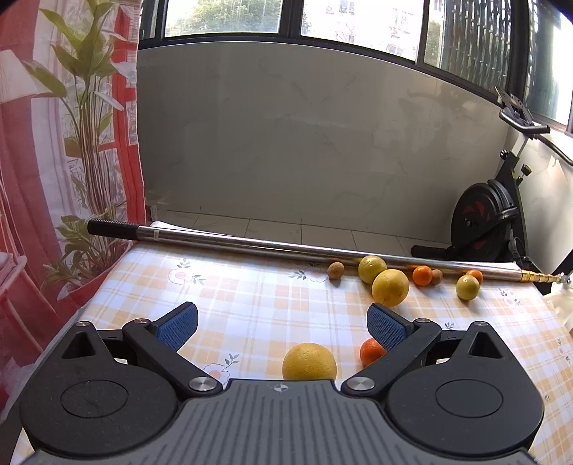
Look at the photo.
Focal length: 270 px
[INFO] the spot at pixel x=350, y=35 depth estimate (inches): 43
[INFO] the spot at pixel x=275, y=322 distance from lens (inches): 13
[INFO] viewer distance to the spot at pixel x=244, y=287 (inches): 15
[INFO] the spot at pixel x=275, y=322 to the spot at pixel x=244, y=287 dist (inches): 3
